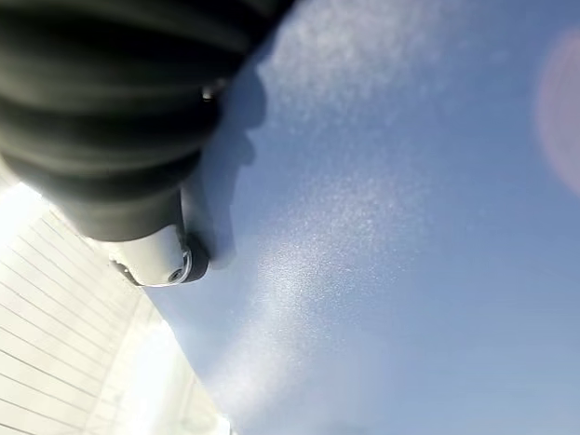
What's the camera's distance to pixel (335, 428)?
168 millimeters
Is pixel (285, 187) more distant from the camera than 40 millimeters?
Yes
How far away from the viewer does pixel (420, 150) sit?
68 millimeters
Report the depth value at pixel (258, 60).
66 millimeters
